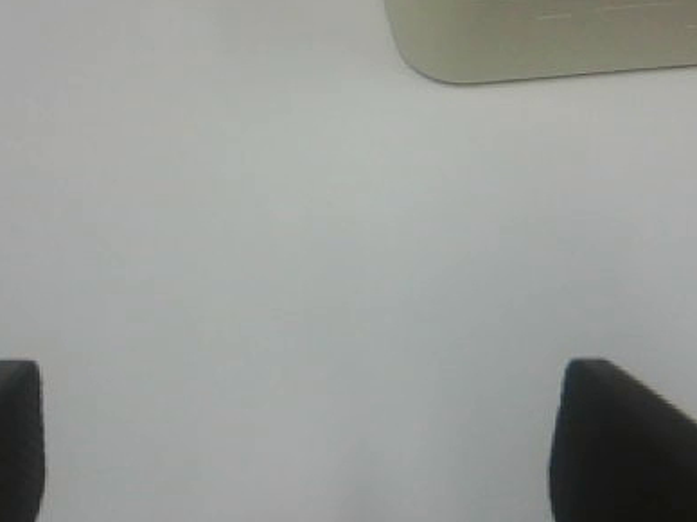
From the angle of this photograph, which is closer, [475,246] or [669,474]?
[669,474]

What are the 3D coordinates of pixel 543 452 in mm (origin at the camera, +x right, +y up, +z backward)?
(71, -69, -340)

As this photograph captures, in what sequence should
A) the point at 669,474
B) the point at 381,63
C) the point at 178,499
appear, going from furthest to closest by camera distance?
the point at 381,63 > the point at 178,499 > the point at 669,474

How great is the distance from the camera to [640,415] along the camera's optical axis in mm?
103

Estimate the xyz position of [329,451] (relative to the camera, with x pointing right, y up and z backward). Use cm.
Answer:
(-0.7, -6.9, -33.3)

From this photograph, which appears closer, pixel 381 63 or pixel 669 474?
pixel 669 474

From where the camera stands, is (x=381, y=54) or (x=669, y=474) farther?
(x=381, y=54)

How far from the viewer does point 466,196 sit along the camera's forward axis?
39.0 cm

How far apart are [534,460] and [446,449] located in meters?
0.032

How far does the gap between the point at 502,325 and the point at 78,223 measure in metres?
0.177

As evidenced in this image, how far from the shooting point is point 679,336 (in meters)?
0.368

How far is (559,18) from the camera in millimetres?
387

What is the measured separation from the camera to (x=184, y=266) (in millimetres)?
362

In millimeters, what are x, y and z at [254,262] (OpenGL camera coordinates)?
(-38, -1, -365)

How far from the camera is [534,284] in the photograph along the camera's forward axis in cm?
37.3

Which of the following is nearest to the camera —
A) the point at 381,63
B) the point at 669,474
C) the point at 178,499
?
the point at 669,474

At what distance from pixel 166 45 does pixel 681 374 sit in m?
0.263

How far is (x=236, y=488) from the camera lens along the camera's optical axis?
1.063 ft

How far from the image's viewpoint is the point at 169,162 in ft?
1.259

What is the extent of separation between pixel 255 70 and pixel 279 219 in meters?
0.081

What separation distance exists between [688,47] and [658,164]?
0.061m

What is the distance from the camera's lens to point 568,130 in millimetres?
411

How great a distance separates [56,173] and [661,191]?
0.262 metres
